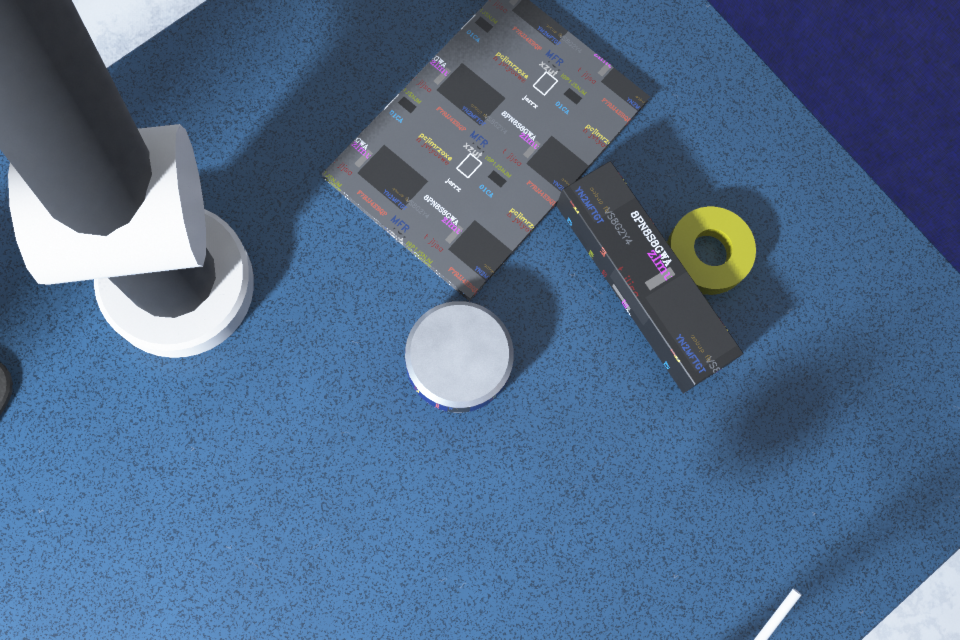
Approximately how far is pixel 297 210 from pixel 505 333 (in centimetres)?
20.5

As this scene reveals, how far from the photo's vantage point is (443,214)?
91.7cm

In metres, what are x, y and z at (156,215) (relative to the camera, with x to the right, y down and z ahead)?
(-0.195, -0.063, 0.670)

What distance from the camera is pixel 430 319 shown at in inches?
34.27

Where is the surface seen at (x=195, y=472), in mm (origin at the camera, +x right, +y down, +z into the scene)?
(-222, 119, 869)

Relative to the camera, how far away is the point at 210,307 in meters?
0.864

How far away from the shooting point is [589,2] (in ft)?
3.213

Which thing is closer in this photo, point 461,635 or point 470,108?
point 461,635

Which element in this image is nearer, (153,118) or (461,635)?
(461,635)

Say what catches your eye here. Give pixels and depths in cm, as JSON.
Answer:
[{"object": "box", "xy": [647, 277], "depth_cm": 88.0}]

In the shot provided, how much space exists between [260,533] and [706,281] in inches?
16.04

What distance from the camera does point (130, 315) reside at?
0.860m

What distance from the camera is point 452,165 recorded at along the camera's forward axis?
92.7 cm

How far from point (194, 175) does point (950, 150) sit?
1028mm

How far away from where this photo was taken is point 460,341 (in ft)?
2.847

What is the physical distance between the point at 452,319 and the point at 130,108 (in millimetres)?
331

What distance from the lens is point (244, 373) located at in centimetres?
88.9

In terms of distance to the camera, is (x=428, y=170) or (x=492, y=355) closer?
(x=492, y=355)
